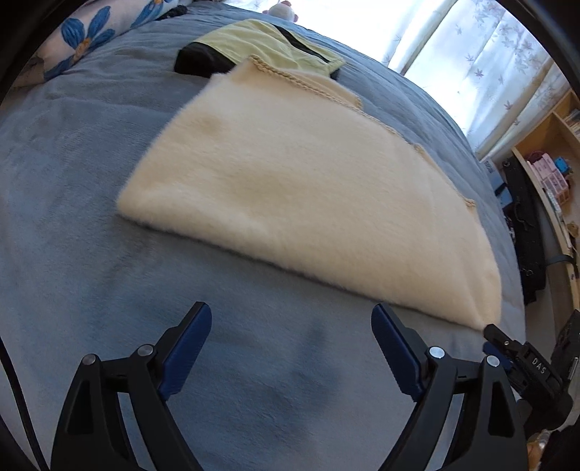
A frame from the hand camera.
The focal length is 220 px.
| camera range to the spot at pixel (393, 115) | 43.8 cm |
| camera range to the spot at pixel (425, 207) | 23.8 cm |
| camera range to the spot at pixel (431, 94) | 83.9 cm |
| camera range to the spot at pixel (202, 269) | 14.7 cm |
